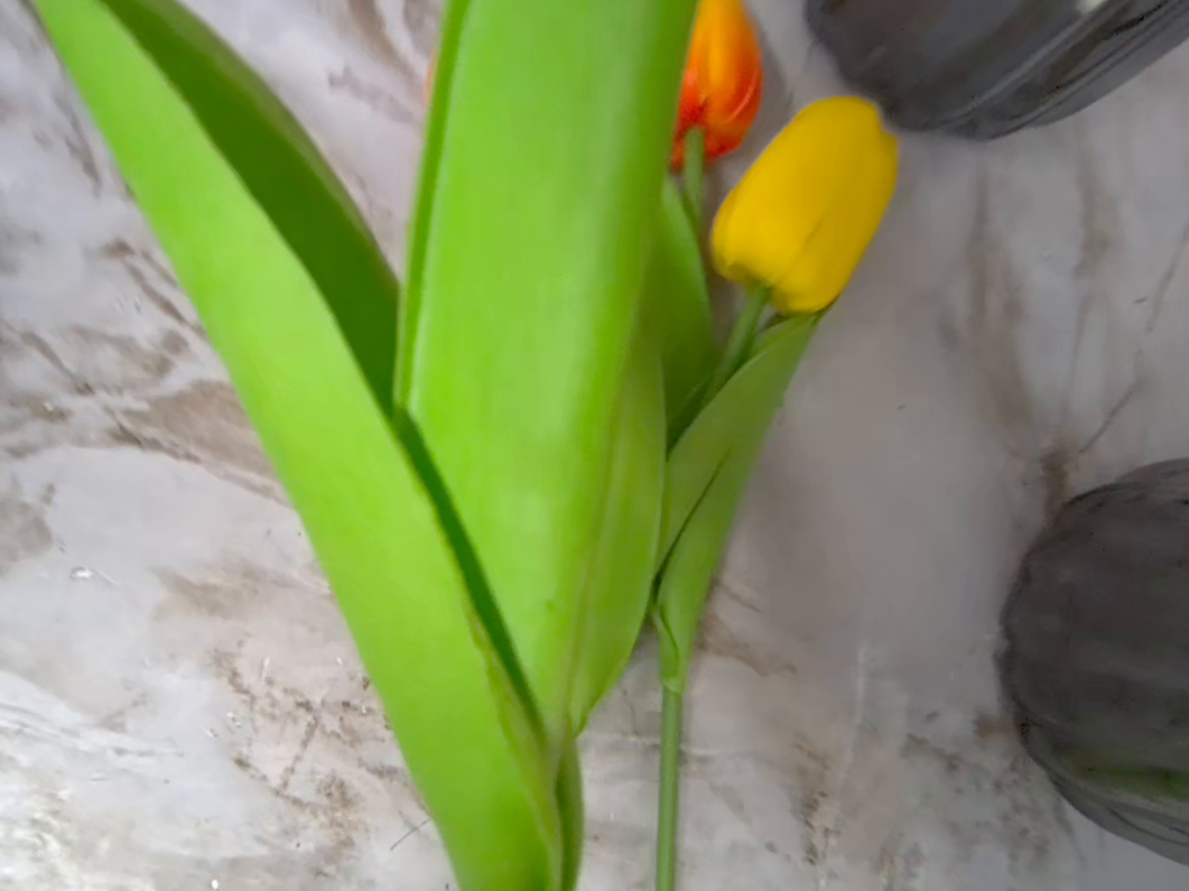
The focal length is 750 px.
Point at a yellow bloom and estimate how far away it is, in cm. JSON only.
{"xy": [809, 200], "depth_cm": 16.1}
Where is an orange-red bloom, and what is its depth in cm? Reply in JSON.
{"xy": [720, 92], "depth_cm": 16.7}
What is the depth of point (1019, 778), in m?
0.23
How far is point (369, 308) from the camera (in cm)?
6.2
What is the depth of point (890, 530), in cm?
21.6
